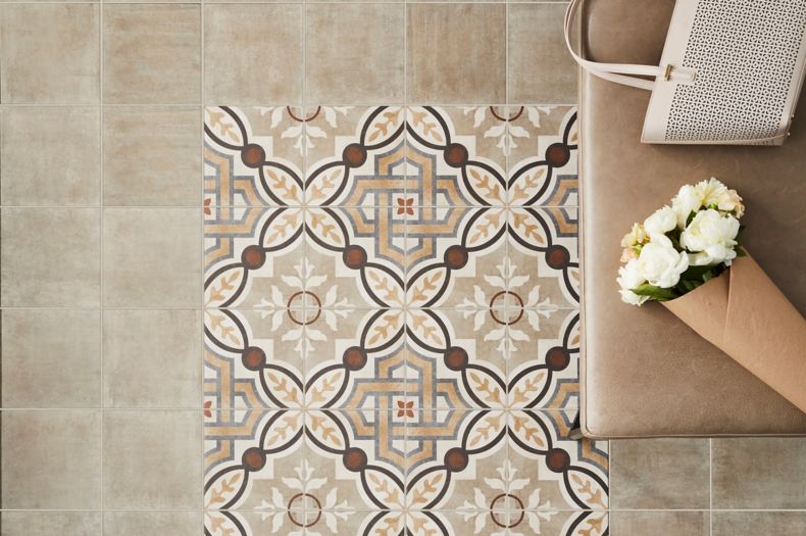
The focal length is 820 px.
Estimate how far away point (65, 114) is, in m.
1.624
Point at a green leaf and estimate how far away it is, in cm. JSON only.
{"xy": [655, 292], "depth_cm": 127.6}
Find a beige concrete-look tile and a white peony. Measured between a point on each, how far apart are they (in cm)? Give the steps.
Beige concrete-look tile: at (152, 459), depth ≈ 162.0 cm
White peony: at (711, 238), depth ≈ 124.6 cm
Gap in the image plane ≈ 104.8 cm
Depth gap = 162.0 - 124.6 = 37.4 cm
Straight-line distance = sqrt(gap in the image plane^2 + depth gap^2) = sqrt(104.8^2 + 37.4^2) = 111.3 cm
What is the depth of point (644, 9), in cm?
131.9
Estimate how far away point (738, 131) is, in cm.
129.4
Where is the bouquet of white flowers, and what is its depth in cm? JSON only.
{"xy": [682, 244], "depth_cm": 127.4}
